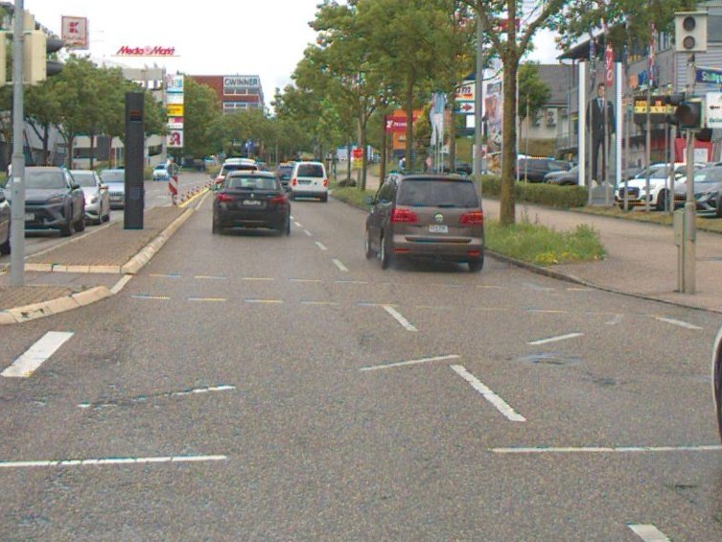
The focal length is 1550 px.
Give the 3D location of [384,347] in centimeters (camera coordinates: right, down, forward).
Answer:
(20, 66, 1411)

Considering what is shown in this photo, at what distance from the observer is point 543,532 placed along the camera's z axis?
6.83 meters

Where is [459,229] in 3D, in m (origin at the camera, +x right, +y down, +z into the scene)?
(1.61, -0.66, 25.54)

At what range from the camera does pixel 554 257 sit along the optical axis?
27.0m

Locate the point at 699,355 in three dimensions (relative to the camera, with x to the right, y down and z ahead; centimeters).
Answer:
(306, 72, 1423)

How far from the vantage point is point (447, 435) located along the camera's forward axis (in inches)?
368

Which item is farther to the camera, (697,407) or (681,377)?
(681,377)

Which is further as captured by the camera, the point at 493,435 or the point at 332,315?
the point at 332,315

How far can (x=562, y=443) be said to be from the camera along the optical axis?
9.21 m

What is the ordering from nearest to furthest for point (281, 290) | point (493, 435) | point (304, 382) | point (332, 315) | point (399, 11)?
point (493, 435) → point (304, 382) → point (332, 315) → point (281, 290) → point (399, 11)

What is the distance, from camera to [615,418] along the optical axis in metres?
10.2

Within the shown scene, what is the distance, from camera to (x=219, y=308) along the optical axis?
57.1ft

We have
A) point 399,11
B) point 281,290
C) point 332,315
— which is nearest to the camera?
point 332,315

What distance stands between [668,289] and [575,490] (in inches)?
605

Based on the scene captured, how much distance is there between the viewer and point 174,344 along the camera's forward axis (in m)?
13.9

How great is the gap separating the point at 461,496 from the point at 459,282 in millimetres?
15936

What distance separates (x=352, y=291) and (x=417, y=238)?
4.80 m

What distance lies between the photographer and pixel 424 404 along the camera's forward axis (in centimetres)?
1069

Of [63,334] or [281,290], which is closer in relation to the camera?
[63,334]

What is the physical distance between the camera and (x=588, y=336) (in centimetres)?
1581

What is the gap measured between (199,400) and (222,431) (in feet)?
4.32

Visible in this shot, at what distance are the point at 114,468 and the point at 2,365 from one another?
14.5 ft

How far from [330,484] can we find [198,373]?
4.24m
